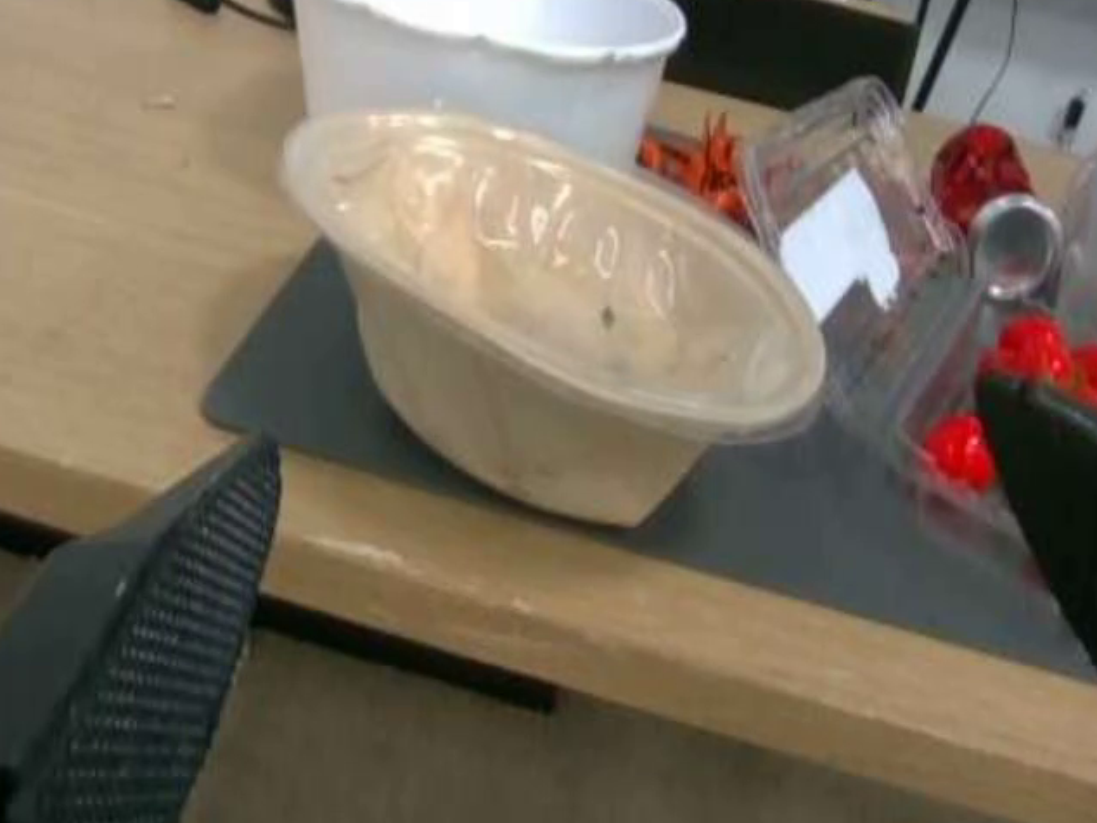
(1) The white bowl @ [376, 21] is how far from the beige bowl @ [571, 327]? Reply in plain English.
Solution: It comes to 0.135 metres.
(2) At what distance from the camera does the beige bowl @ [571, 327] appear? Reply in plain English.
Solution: It's roughly 0.332 metres from the lens.
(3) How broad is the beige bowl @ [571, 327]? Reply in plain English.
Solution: Best guess: 0.143 metres.
